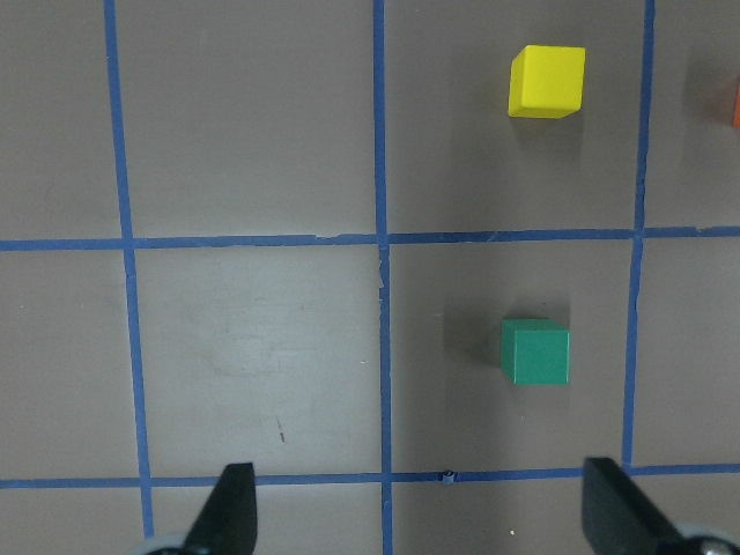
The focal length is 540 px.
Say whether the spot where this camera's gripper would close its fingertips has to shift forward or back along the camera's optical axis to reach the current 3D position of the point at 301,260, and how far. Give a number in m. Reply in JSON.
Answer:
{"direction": "forward", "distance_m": 0.344}

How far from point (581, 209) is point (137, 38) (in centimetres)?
43.2

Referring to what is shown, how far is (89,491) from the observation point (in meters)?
0.533

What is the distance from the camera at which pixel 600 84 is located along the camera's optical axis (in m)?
0.486

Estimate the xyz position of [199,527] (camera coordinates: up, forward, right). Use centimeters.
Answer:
(-5.2, 11.3, -3.7)

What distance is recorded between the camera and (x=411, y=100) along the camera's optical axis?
48.6cm

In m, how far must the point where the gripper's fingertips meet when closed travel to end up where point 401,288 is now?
0.353

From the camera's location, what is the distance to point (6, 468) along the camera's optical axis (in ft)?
1.735

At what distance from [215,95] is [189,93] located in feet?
0.079

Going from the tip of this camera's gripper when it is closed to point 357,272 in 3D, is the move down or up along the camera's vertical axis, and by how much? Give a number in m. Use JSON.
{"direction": "up", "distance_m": 0.064}

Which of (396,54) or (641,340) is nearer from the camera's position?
(396,54)

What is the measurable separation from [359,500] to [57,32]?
519 mm

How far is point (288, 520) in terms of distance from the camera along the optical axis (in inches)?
21.24

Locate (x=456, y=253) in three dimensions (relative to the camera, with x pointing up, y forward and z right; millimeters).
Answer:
(24, 505, 78)

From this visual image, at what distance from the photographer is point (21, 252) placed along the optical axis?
501mm

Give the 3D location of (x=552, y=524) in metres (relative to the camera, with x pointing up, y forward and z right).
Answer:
(-0.248, 0.543, 0.181)

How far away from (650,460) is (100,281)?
22.22 inches

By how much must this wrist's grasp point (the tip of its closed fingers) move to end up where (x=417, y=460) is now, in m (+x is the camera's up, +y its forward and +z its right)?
(-0.122, 0.372, 0.032)

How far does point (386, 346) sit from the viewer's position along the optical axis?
1.695 ft

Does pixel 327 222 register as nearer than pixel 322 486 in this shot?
Yes

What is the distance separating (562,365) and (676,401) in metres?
0.152

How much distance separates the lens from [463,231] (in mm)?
503

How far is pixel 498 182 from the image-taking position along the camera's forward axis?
0.497m

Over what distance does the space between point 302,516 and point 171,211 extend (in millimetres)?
326

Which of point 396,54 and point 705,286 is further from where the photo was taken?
point 705,286
